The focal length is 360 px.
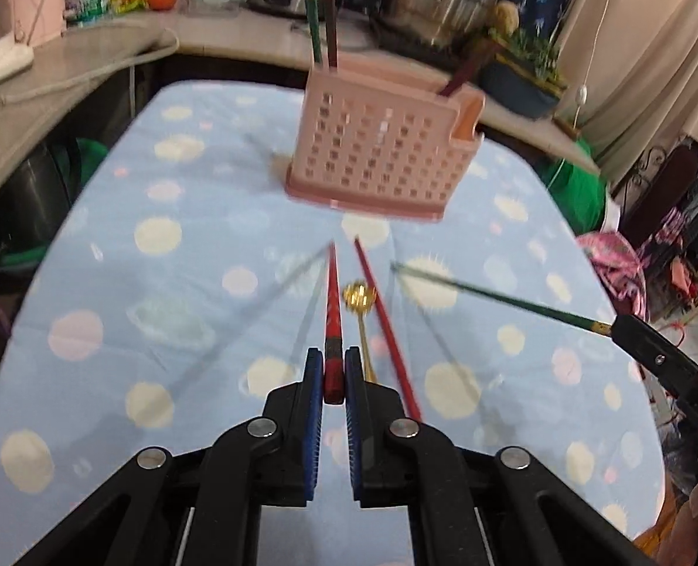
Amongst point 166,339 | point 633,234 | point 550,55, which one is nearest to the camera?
point 166,339

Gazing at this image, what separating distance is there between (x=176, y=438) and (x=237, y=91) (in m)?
0.497

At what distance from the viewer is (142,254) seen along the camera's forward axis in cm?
27.1

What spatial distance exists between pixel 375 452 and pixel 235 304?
220 mm

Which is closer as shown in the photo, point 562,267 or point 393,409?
point 393,409

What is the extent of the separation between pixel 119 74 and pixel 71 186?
230mm

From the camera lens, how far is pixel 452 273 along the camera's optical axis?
1.183 ft

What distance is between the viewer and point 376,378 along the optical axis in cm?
27.1

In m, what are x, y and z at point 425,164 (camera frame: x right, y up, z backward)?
(0.078, 0.119, -0.344)

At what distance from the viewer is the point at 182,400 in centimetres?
21.6

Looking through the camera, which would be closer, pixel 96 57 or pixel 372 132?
pixel 372 132

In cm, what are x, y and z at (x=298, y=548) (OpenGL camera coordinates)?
(-3.0, -16.8, -18.0)

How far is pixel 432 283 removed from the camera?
1.134 feet

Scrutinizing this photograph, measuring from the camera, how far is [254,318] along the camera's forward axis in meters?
0.271

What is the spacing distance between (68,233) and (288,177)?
23.7 cm

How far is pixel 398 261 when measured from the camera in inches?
13.77

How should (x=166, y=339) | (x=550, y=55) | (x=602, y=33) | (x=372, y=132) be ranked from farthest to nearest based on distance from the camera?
(x=602, y=33), (x=550, y=55), (x=372, y=132), (x=166, y=339)

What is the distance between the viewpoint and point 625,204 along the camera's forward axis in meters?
1.127

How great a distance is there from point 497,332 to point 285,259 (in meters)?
0.214

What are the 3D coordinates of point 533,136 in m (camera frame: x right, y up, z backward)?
(0.420, 0.324, -0.686)

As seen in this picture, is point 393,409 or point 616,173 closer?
point 393,409

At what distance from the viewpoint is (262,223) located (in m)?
0.332

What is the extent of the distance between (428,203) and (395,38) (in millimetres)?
566
